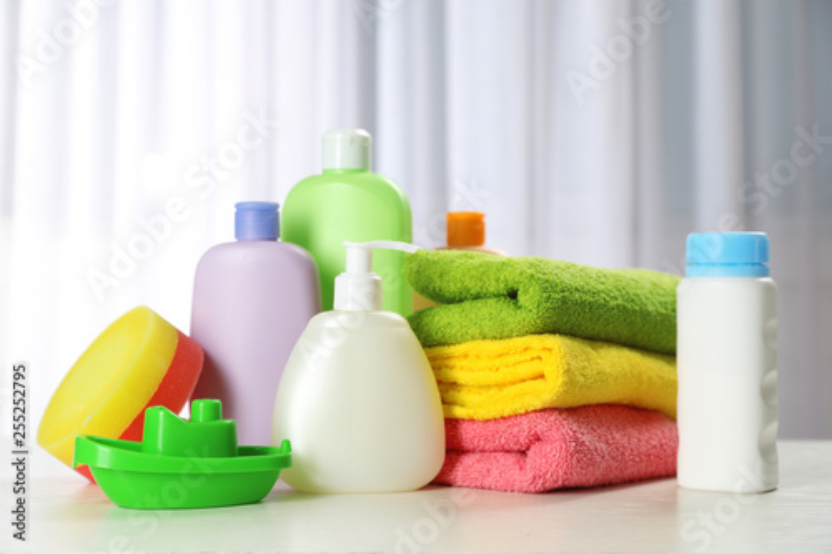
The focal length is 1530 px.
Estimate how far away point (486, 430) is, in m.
0.98
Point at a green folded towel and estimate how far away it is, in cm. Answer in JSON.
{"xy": [541, 300], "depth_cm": 96.2}
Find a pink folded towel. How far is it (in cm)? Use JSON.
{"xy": [559, 450], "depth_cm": 95.1}
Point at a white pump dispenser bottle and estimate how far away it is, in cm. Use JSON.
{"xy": [358, 395], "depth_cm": 94.1}
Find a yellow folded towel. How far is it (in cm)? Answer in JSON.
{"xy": [549, 375], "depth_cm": 95.1}
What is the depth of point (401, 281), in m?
1.05
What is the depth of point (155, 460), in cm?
86.7
